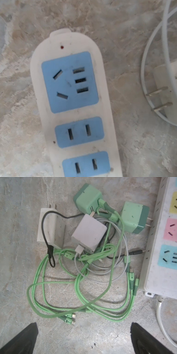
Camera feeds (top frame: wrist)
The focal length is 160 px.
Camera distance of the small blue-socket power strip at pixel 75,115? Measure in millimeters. about 111 mm
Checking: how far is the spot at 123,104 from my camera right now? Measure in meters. about 0.144 m
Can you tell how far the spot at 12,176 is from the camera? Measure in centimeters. about 13.0 cm
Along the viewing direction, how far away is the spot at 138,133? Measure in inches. about 5.7 in
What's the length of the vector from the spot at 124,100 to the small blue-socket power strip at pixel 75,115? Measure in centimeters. about 5.4 cm
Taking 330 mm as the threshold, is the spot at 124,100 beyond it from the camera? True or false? false
